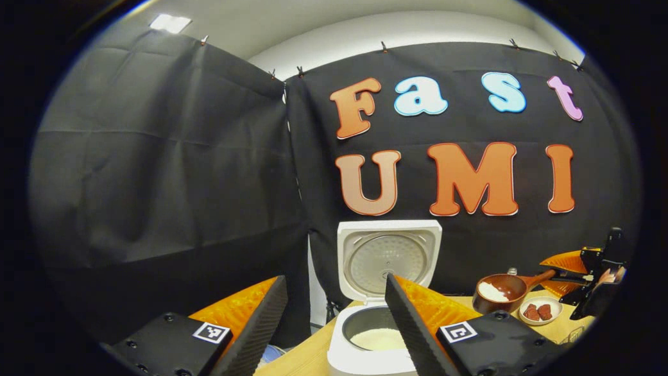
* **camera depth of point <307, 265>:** 108.7 centimeters
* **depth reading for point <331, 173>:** 108.0 centimeters
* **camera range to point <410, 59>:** 79.0 centimeters
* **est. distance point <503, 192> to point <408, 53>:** 86.7 centimeters
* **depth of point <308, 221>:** 112.0 centimeters
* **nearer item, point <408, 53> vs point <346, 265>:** point <346, 265>
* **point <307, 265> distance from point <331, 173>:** 60.8 centimeters
